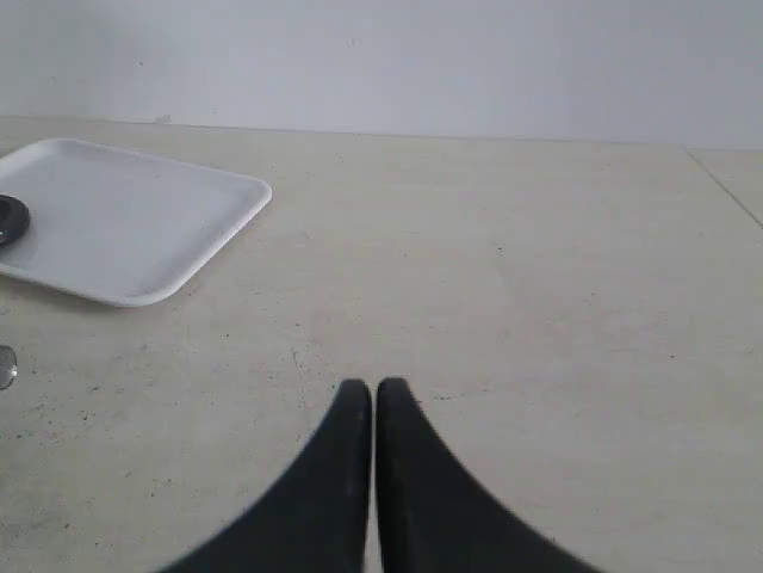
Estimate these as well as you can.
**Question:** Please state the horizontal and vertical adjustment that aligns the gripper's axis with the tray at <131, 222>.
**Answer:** Left 20.1 centimetres, down 6.9 centimetres

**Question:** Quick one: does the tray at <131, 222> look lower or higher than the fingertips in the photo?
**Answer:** Higher

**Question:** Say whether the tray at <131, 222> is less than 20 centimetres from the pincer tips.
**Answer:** No

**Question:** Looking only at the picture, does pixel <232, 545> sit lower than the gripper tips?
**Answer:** Yes

